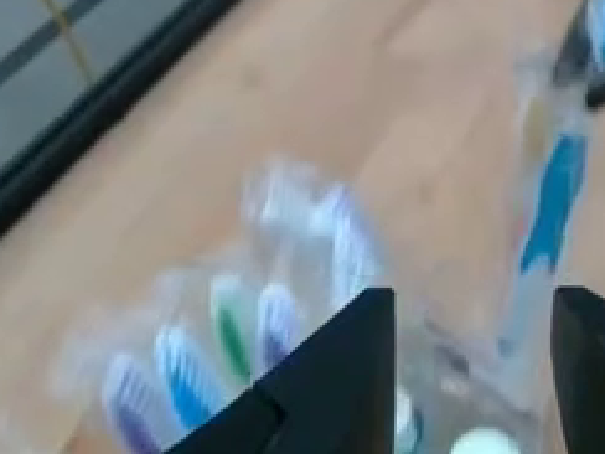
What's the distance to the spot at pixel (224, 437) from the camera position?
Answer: I'd say 68 mm.
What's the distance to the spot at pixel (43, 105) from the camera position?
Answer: I'd say 1890 mm.
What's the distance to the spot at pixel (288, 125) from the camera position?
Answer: I'd say 498 mm.
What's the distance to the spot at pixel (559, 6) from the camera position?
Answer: I'd say 554 mm.
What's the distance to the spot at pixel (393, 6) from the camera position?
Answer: I'd say 572 mm.
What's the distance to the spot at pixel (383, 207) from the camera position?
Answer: I'd say 447 mm.
